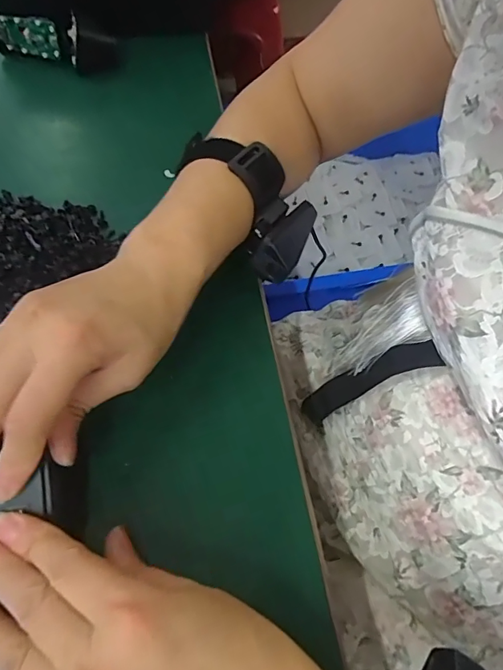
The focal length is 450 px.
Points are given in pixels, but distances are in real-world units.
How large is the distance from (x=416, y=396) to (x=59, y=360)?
219mm

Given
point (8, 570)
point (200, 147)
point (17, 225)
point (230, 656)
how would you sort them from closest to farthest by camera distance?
point (230, 656) < point (8, 570) < point (200, 147) < point (17, 225)

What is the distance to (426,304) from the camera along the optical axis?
251 millimetres

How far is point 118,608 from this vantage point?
16.3 cm

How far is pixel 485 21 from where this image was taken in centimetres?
18.9

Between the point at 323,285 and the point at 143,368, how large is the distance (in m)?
0.36

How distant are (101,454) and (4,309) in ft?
0.38

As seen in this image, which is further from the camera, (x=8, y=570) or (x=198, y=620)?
(x=8, y=570)

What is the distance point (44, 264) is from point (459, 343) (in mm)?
258

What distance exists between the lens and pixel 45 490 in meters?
0.22

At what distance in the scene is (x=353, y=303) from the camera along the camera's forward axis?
0.47m

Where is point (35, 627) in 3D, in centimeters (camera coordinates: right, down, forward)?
(-8.2, 11.0, 17.6)

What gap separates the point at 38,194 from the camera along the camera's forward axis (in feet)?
1.43

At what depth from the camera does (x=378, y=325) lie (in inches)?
13.47

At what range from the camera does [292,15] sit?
4.587 ft

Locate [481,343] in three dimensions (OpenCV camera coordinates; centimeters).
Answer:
(10.8, 0.4, 21.5)

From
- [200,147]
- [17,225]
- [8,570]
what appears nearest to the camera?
[8,570]

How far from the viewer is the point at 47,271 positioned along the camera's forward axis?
0.30 meters

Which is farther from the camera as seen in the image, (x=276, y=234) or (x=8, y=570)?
(x=276, y=234)

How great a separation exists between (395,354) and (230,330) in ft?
0.38

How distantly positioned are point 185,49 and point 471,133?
1.292 ft

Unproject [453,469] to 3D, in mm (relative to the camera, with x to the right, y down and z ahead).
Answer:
(123, 82, 279)
